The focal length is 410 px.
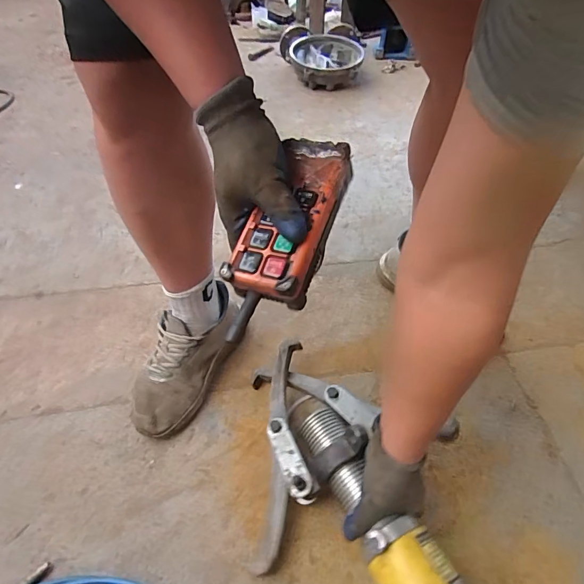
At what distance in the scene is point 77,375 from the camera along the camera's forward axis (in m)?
0.771

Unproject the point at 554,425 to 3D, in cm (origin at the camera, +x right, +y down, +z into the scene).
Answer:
(44.8, 22.8, 69.5)

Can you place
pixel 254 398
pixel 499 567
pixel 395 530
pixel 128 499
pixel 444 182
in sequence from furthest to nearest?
1. pixel 254 398
2. pixel 128 499
3. pixel 499 567
4. pixel 395 530
5. pixel 444 182

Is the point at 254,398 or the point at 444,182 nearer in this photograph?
the point at 444,182

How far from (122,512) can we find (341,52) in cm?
178.0

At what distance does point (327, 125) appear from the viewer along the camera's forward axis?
1.491 metres

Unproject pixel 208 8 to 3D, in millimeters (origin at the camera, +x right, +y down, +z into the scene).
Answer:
(-74, -250, 359)

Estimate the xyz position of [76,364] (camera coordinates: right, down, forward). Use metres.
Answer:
(-0.416, 0.140, 0.785)

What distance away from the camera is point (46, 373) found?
0.769 m

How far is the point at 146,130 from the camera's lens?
44.6cm

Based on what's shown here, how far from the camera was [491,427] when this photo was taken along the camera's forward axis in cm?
69.3

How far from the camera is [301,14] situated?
2.158 metres

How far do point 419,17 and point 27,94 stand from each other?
158.0 cm

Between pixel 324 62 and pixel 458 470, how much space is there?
1623 mm

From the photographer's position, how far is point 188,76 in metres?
0.358

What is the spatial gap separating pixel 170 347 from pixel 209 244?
0.194 metres

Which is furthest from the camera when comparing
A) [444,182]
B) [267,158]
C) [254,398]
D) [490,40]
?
[254,398]

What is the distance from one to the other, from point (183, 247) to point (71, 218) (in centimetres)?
66.6

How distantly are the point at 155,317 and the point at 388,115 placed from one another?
3.783 ft

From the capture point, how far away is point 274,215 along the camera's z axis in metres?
0.342

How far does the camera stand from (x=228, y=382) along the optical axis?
0.762m

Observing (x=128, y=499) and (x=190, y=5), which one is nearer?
(x=190, y=5)

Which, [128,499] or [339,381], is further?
[339,381]
